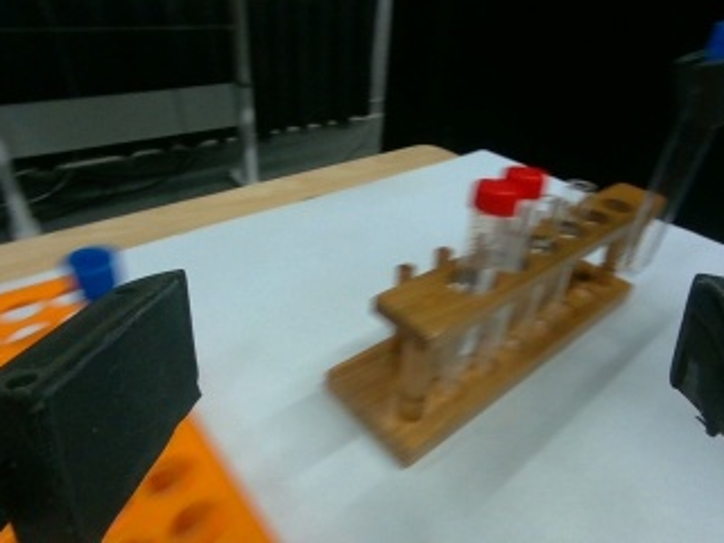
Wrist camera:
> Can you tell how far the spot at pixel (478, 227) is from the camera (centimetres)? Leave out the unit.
21
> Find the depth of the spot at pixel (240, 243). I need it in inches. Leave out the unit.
16
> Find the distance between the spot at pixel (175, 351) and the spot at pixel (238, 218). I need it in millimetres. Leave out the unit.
377
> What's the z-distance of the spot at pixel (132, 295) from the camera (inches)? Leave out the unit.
3
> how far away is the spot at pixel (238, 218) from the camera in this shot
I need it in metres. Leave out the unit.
0.44
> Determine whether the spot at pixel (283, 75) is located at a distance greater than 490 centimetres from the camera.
No
